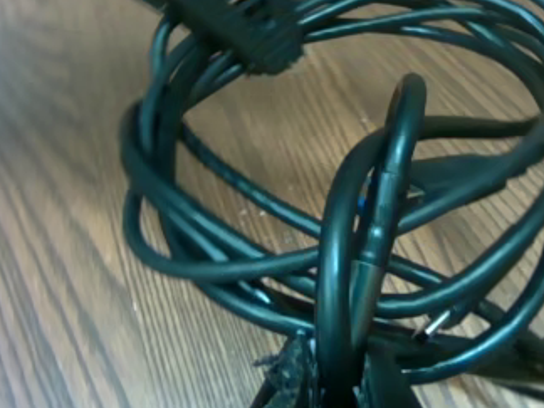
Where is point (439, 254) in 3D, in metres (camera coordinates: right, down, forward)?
(0.090, 0.027, 0.287)

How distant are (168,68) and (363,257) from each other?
0.10m

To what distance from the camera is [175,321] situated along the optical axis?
0.939 ft

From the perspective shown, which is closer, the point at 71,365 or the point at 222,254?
the point at 222,254

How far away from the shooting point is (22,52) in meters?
0.40

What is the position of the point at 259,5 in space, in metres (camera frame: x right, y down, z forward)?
(-0.004, -0.062, 0.169)

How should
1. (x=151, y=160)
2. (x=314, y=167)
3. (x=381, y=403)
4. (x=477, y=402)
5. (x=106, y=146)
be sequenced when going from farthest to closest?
1. (x=106, y=146)
2. (x=314, y=167)
3. (x=477, y=402)
4. (x=151, y=160)
5. (x=381, y=403)

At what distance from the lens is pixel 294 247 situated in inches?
11.78

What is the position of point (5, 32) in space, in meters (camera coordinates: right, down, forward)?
(-0.187, -0.122, 0.410)

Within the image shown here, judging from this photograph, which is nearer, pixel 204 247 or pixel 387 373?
pixel 387 373

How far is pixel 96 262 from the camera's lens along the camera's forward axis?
30.8cm

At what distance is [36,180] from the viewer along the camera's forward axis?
33.9 centimetres

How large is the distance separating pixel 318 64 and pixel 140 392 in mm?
224

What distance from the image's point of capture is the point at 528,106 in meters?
0.33

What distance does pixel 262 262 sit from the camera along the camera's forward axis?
0.12m

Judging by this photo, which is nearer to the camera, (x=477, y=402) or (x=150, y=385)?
(x=477, y=402)

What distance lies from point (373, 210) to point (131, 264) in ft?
0.75

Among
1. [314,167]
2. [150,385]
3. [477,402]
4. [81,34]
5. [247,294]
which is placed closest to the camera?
[247,294]

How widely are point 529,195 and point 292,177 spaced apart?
138 mm

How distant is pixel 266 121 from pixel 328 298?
0.26m

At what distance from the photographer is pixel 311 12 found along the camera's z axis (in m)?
0.18

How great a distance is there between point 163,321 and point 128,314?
19mm

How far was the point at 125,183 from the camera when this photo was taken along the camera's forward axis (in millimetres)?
332
